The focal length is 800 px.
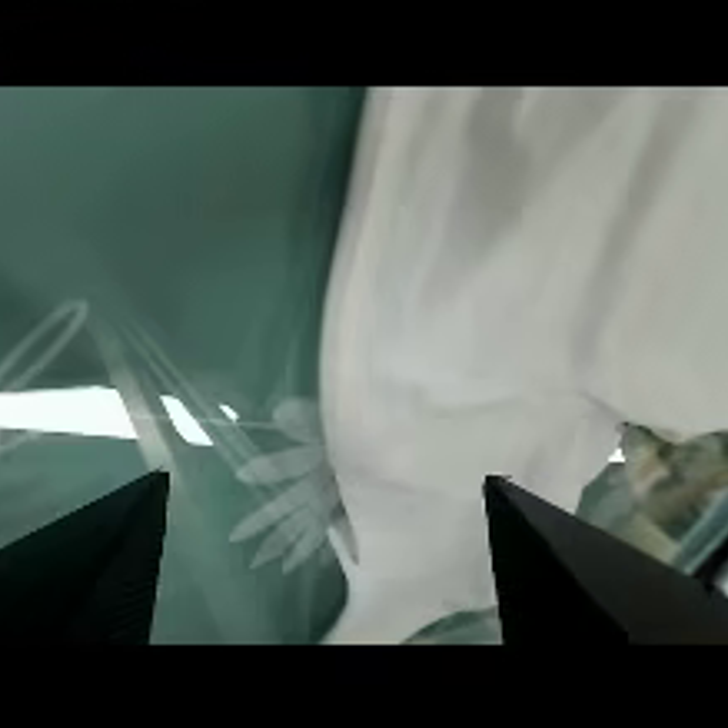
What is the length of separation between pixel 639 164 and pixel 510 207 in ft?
0.236

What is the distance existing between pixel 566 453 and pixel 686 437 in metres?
0.187

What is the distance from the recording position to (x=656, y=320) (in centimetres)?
40.0

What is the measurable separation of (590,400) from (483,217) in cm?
18.1

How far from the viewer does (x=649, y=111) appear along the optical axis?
28.2 centimetres

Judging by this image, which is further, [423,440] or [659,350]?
[659,350]

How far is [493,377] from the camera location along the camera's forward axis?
0.318 meters

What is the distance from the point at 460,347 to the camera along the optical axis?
0.944 feet

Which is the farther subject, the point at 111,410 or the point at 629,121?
the point at 629,121

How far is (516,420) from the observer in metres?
0.358

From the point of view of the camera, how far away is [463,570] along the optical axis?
16.65 inches

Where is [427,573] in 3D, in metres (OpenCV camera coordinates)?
(0.031, 0.103, 0.391)

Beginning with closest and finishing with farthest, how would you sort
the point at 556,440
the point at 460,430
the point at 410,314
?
1. the point at 410,314
2. the point at 460,430
3. the point at 556,440

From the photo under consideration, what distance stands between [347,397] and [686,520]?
1.918 ft

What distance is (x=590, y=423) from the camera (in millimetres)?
424

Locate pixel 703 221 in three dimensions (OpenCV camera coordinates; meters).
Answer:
(0.152, -0.064, 0.365)

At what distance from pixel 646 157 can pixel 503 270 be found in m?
0.075

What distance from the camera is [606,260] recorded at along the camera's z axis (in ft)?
1.064

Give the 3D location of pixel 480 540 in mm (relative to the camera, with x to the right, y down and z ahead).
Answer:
(60, 91, 414)

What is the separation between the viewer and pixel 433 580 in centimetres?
40.3

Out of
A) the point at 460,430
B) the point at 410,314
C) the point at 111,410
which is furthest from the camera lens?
the point at 460,430

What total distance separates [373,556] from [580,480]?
0.177m

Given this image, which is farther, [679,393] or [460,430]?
[679,393]
